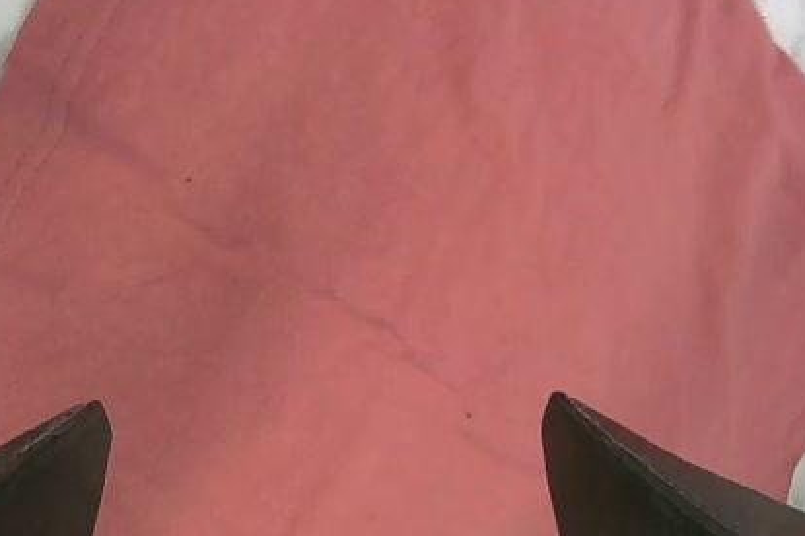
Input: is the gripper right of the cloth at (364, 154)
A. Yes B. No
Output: B. No
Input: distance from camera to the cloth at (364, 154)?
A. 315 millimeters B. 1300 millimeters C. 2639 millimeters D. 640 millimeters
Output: A. 315 millimeters
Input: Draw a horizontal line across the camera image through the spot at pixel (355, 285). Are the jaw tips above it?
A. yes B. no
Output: B. no
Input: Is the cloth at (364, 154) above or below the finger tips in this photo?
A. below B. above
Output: B. above
